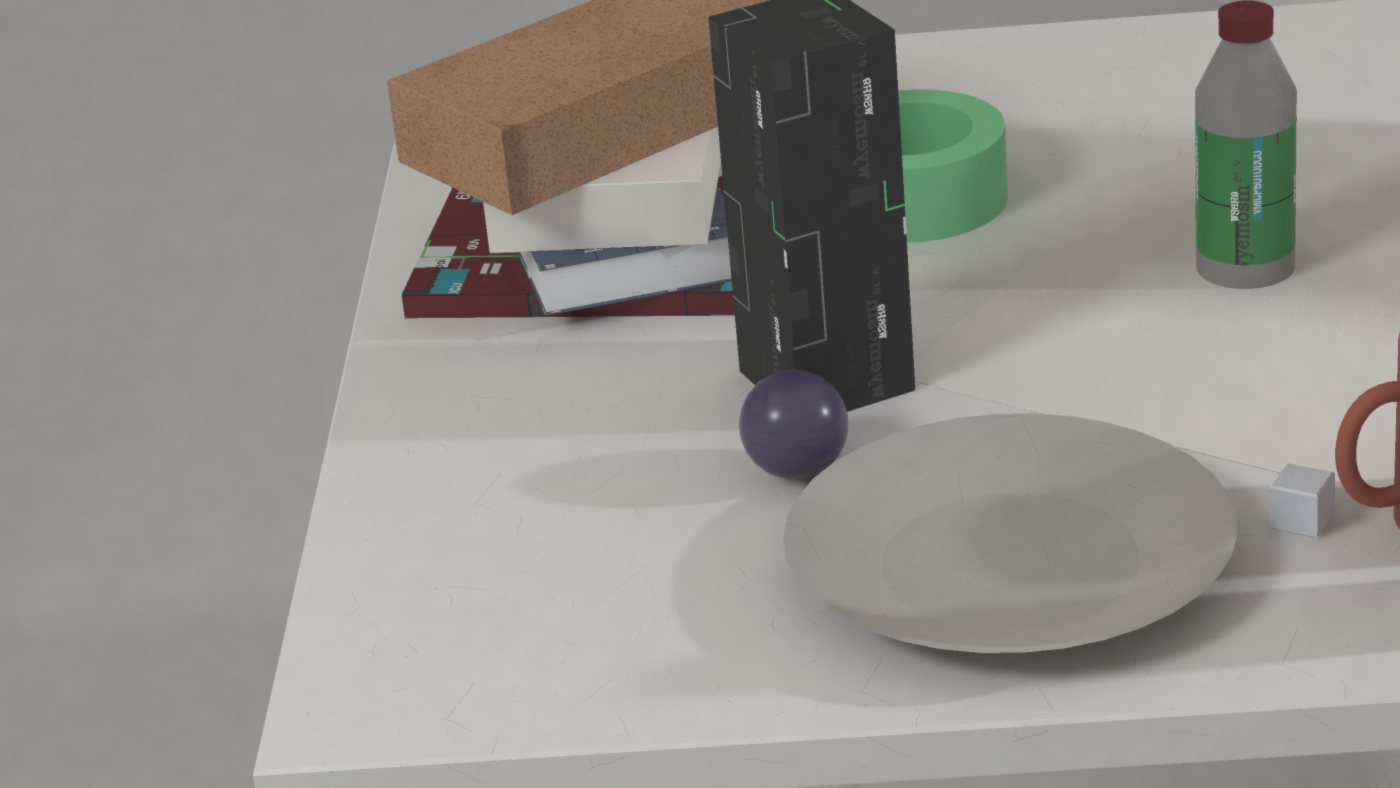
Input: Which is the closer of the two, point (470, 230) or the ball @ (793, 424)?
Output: the ball @ (793, 424)
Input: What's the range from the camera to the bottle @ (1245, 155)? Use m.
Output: 1.71m
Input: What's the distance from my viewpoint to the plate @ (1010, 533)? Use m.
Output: 1.54m
